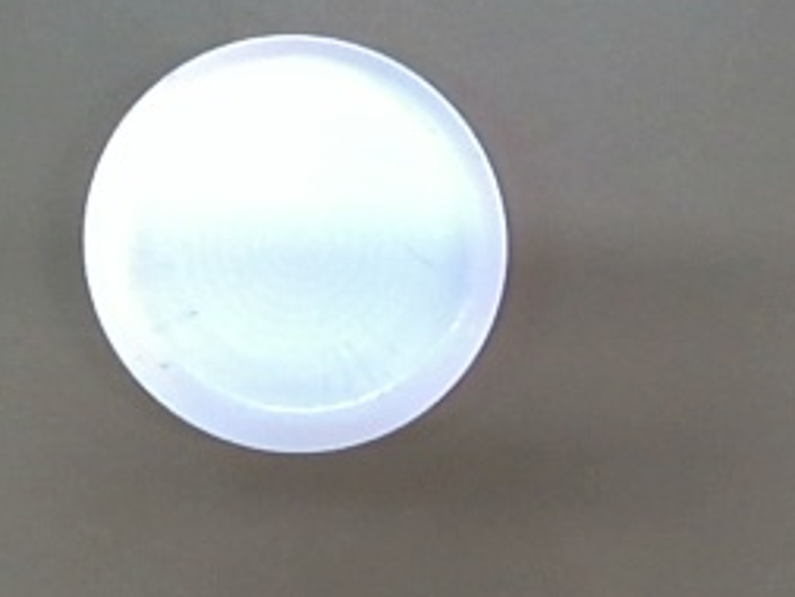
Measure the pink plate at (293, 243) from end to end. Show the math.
Physical span ≈ 18.8 cm
Opposite edges: (83, 245), (507, 245)
Span in the image = 507 - 83 = 424 px
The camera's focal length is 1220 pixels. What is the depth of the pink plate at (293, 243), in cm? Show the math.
Depth = focal length × physical span / span in the image = 1220 × 18.8 / 424 = 54.1 cm
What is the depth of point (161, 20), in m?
0.529
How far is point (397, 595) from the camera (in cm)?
58.9
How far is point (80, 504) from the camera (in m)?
0.580
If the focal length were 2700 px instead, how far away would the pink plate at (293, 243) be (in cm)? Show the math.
Depth = focal length × physical span / span in the image = 2700 × 18.8 / 424 = 119.7 cm
